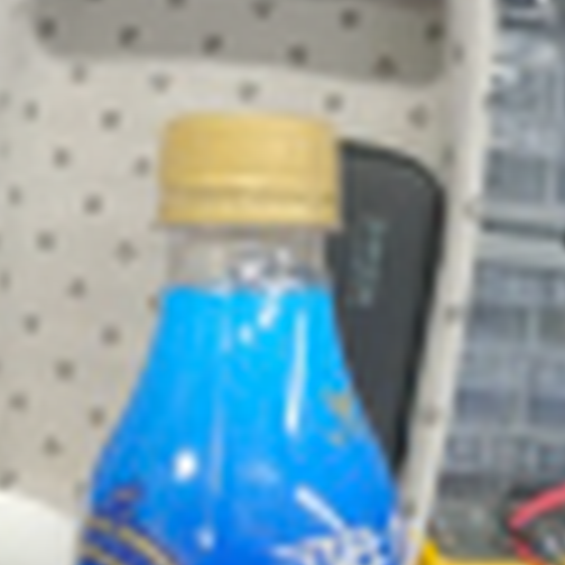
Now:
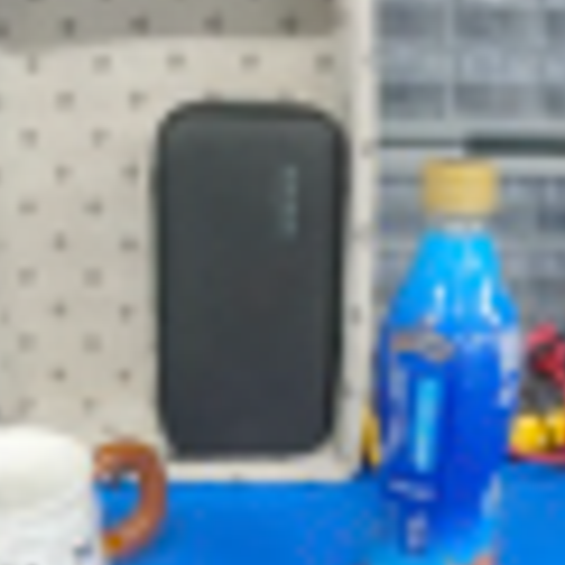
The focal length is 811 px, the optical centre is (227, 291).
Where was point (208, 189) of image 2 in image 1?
hidden
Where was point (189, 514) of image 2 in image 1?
out of view
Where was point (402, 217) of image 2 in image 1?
[484, 313]
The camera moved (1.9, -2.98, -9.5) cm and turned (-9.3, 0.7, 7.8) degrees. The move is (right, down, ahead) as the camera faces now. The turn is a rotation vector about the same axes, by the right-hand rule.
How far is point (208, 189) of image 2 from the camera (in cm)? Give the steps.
Same point in image 1: hidden, so can't triangulate
Depth by eye ≈ 45.2 cm
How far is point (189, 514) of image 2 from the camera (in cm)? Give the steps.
Same point in image 1: out of view, so can't triangulate
Depth by eye ≈ 47.0 cm
